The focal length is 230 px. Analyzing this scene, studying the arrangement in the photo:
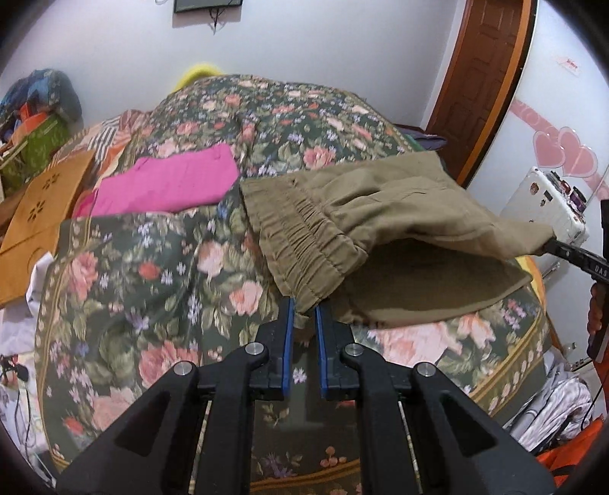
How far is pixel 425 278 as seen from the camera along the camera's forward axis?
16.6 cm

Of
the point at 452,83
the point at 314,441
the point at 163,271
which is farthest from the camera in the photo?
the point at 452,83

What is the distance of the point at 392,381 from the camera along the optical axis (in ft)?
0.211

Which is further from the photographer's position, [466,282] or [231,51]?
[231,51]

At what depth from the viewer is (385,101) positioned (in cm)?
174.4

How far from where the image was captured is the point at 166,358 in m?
0.163

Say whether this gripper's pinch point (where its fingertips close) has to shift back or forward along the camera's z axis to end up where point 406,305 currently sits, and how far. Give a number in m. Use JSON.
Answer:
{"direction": "forward", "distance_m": 0.022}

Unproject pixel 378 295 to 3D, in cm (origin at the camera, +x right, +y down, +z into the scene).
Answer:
(5.1, 3.5, 15.7)

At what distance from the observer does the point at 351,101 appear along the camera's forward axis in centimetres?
59.5

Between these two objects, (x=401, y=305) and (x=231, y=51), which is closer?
(x=401, y=305)

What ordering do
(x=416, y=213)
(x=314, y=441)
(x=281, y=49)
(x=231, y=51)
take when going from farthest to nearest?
(x=281, y=49)
(x=231, y=51)
(x=416, y=213)
(x=314, y=441)

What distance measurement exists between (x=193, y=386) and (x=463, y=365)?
0.160 m

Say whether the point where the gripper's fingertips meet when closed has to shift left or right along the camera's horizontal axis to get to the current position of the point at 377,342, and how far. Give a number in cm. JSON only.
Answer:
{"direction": "right", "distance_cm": 4.7}

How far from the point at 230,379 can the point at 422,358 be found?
12.4 cm

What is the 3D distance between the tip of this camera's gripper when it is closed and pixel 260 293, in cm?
8.1

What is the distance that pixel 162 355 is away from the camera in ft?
0.538

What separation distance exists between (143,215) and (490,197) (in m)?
1.612

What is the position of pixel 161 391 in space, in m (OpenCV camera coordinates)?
(-0.045, 0.045, 0.052)

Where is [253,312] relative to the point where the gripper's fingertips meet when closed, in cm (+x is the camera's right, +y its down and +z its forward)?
(-4.4, 2.1, 5.9)

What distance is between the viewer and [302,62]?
126.1 centimetres

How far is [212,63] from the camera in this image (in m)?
1.043

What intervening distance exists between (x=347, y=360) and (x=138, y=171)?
42.4 cm

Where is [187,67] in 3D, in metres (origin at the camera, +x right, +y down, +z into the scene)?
(-0.729, -1.101, 0.986)

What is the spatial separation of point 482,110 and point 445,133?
0.508 metres

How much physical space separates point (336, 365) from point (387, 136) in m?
0.558

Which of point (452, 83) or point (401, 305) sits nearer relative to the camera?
point (401, 305)

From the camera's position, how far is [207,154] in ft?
1.195
